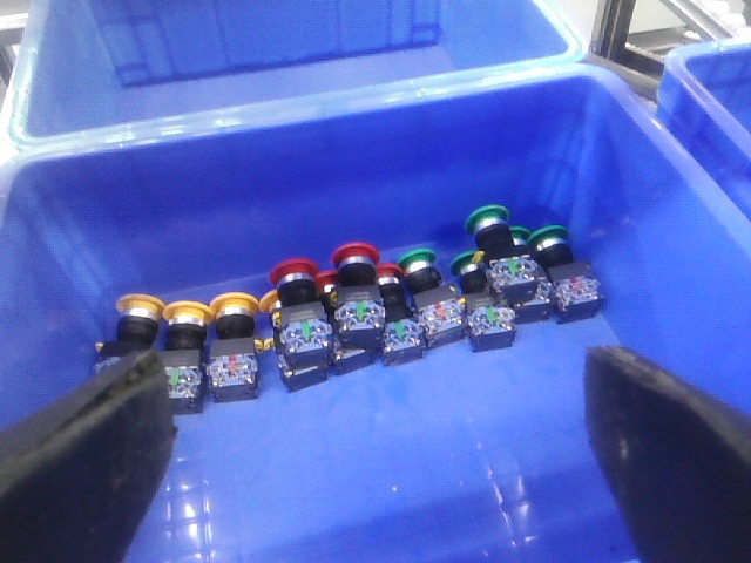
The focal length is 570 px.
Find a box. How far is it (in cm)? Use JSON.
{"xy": [110, 69], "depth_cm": 64.1}
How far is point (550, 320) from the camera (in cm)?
47.2
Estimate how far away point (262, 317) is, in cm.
46.4
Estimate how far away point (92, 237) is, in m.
0.42
